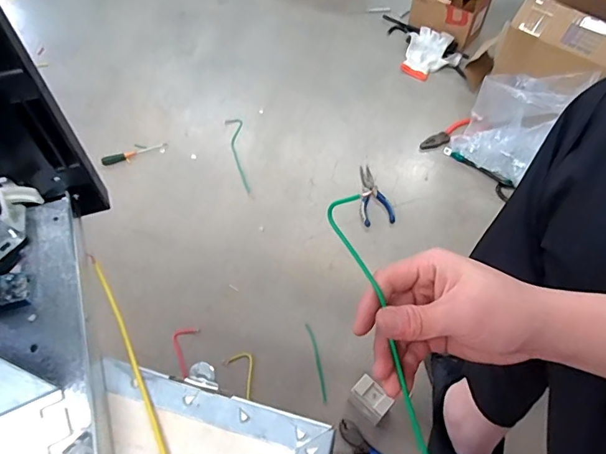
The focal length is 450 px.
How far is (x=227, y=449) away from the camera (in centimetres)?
30.0

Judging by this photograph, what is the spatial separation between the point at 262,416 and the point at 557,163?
33.9cm

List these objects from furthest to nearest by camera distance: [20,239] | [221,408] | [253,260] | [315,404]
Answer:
[253,260] > [315,404] > [20,239] > [221,408]

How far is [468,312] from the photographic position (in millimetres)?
305

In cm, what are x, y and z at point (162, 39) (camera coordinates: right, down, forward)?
(-38.3, -51.2, 123.8)

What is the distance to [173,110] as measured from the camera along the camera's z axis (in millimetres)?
1114

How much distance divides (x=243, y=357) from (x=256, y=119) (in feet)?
1.915

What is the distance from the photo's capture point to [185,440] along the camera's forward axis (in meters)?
0.303

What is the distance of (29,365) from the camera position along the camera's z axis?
0.321 metres

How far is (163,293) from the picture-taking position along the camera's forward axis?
85.6cm

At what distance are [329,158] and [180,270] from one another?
0.413 m

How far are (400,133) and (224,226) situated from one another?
1.556ft

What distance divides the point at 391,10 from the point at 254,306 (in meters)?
0.964

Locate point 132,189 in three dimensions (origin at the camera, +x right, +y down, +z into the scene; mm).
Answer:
(-370, -82, 985)

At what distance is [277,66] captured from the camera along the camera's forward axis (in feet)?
3.924

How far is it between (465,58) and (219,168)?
0.702m

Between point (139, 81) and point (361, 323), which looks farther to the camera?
point (139, 81)

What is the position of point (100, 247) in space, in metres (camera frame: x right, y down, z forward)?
(-0.406, 0.042, 0.909)

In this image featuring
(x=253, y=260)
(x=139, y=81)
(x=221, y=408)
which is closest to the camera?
(x=221, y=408)

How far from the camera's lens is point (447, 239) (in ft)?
3.035

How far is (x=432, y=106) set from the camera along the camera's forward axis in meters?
1.121

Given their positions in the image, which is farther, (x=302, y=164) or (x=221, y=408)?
(x=302, y=164)

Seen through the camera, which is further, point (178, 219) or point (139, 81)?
point (139, 81)
